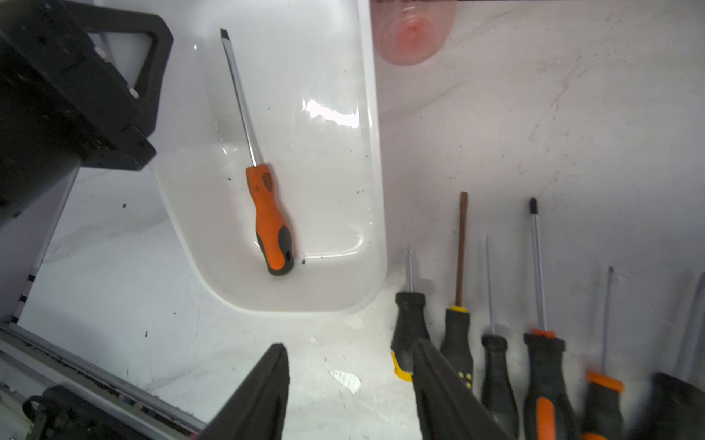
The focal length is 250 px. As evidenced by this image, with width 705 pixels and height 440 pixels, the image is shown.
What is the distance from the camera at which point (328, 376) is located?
229mm

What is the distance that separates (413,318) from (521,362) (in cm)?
8.9

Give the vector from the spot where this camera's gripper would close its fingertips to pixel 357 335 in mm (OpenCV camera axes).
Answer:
(8, 52, 135)

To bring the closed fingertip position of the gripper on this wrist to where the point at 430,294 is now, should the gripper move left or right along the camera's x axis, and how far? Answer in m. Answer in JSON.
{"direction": "right", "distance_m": 0.073}

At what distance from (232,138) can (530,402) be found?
31.0 cm

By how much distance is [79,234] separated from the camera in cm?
35.6

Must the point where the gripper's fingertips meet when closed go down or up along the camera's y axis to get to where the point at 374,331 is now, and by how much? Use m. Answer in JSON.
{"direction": "down", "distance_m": 0.047}

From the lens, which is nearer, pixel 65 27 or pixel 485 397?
pixel 65 27

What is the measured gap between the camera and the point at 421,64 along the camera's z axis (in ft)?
0.90

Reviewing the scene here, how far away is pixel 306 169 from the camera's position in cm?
23.0

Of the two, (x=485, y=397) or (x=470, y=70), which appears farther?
(x=470, y=70)

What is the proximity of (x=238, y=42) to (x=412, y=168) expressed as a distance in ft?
0.61

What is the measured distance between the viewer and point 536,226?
212 mm

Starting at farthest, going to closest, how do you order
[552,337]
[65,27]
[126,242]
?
[126,242] → [552,337] → [65,27]

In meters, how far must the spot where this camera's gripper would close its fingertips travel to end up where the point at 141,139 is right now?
0.14

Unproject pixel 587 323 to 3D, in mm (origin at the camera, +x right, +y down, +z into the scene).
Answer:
(184, 76, 190)

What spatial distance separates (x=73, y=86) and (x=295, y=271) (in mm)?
185

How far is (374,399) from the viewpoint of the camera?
0.707 feet

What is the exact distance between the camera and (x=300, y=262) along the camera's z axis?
9.77 inches

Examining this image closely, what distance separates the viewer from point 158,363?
0.28 meters

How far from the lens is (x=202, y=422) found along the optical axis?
25.3 cm

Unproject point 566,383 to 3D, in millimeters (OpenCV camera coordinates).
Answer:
(164, 117, 186)

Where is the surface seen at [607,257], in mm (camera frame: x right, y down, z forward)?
(206, 30, 196)

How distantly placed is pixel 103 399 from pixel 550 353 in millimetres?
453

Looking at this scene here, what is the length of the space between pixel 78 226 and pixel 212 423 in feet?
1.54

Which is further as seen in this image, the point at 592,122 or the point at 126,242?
the point at 126,242

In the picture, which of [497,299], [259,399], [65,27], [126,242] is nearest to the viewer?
[259,399]
